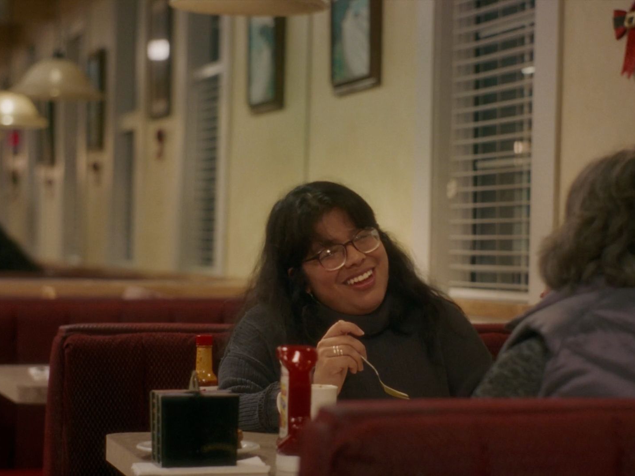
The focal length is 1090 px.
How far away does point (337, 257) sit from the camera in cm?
216

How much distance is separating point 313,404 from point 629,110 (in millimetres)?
1603

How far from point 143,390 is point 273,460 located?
0.95 meters

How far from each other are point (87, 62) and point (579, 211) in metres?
7.81

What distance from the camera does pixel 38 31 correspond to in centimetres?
1078

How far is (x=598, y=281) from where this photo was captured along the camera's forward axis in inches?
61.0

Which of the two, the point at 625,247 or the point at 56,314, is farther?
the point at 56,314

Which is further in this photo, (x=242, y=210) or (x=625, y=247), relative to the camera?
(x=242, y=210)

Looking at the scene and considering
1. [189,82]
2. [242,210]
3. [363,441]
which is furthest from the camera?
[189,82]

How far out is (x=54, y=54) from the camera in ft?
33.0

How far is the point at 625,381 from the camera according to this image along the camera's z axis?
56.6 inches

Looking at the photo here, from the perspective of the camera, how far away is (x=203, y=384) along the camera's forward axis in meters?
2.01

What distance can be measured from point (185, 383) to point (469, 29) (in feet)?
5.38

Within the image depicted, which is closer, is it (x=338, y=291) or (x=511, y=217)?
(x=338, y=291)

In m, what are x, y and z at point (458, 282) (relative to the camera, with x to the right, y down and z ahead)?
(0.48, 0.15, 3.70)

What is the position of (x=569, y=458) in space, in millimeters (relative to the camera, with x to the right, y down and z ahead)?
(279, 244, 1204)

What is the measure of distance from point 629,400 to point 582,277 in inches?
12.0

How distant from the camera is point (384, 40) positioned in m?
3.99

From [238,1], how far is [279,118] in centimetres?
188

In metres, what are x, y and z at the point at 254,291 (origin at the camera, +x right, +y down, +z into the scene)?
(-0.13, 0.11, 2.30)

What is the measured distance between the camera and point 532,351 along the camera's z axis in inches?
59.5

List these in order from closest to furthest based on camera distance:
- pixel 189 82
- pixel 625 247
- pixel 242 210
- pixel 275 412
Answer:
pixel 625 247, pixel 275 412, pixel 242 210, pixel 189 82

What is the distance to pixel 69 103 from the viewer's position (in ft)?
32.2
